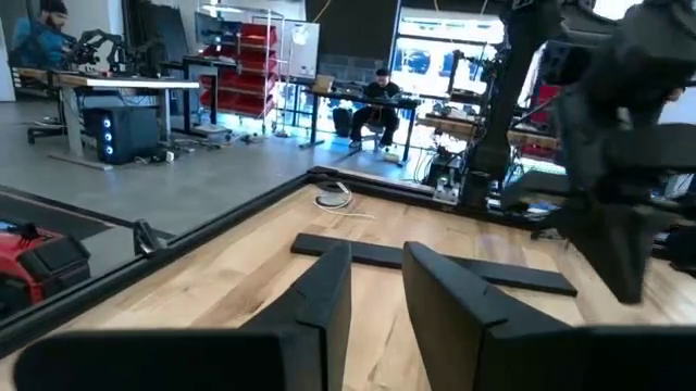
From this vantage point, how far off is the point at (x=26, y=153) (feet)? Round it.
11

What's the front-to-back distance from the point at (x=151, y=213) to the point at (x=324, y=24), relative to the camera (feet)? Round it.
5

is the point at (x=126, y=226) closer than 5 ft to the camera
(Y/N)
N

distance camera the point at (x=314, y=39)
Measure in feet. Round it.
13

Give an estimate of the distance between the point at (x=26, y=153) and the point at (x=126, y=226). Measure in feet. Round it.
7

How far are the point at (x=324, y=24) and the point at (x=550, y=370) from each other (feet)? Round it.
14

